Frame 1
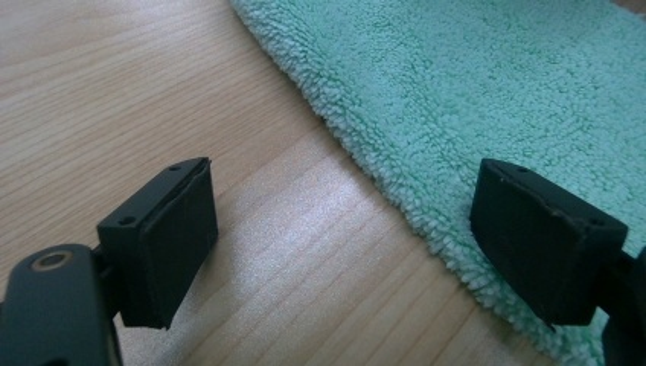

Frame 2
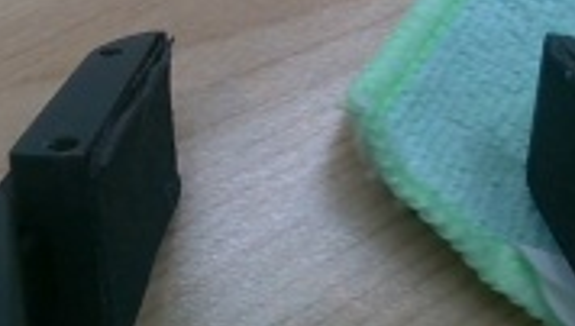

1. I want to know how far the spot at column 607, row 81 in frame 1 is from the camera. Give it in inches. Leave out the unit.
4.7
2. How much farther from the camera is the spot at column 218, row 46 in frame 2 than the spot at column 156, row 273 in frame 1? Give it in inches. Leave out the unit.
2.1
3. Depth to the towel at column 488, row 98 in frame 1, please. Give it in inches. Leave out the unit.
4.4
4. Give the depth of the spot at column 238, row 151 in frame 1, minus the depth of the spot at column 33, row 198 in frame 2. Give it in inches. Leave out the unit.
1.7
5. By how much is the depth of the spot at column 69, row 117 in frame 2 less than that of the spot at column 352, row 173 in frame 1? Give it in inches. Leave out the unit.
1.3
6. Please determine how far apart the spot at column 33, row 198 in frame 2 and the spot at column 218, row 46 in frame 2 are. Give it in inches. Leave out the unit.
2.1
